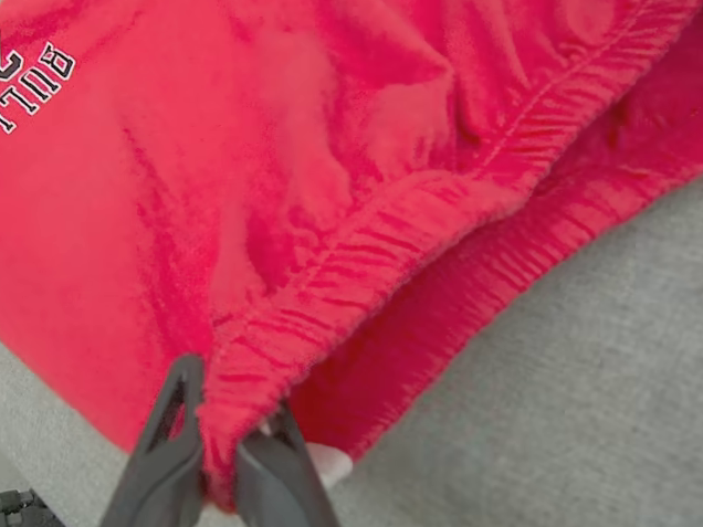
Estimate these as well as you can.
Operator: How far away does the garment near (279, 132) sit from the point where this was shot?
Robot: 18.9 cm
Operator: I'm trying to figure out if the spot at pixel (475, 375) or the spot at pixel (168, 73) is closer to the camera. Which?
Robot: The spot at pixel (475, 375)
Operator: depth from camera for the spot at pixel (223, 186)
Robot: 18.9 cm
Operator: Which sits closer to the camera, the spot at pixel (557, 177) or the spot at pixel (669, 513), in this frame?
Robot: The spot at pixel (669, 513)
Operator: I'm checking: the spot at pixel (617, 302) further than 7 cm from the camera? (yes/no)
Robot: Yes
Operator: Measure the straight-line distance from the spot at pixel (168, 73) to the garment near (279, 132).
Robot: 6.5 cm
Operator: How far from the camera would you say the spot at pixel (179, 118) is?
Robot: 20.6 cm
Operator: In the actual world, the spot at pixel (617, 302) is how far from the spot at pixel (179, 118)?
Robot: 15.5 cm
